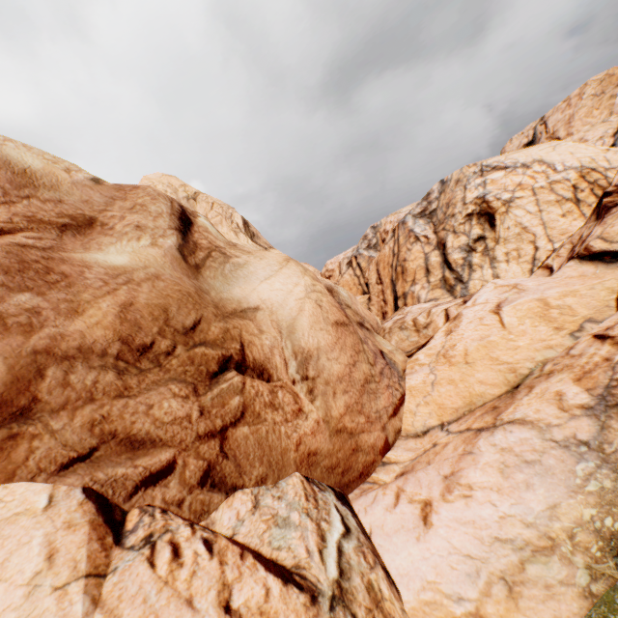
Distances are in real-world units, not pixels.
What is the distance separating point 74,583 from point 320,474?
517 cm

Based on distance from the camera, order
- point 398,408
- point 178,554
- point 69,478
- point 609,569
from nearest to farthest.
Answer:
1. point 178,554
2. point 69,478
3. point 609,569
4. point 398,408

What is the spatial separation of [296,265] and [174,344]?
491 centimetres

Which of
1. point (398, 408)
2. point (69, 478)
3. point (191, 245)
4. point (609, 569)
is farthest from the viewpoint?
point (398, 408)

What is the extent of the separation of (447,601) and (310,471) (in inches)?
136

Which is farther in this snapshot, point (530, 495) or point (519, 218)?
point (519, 218)

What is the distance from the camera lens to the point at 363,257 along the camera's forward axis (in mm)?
42469

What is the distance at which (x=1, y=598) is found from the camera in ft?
12.0

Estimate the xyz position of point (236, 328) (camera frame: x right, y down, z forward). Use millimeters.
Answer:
(-1863, 506, 7895)

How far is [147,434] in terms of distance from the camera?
18.6 feet

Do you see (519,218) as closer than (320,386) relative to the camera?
No

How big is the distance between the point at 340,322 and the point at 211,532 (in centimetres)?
604

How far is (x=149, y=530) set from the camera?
4898 mm

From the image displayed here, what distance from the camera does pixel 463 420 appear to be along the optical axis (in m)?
9.36

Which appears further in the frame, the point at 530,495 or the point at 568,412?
the point at 568,412

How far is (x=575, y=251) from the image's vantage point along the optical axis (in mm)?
11922

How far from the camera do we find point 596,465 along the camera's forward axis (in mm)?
6047

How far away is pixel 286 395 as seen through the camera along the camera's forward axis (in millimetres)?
7457

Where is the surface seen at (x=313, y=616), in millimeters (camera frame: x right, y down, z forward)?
(62, 4397, 4418)

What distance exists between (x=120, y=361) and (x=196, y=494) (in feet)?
9.75

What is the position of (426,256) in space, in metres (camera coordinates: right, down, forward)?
(9.61, -4.31, 25.31)

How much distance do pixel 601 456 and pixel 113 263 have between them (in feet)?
35.8

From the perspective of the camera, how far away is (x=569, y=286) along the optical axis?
1054cm
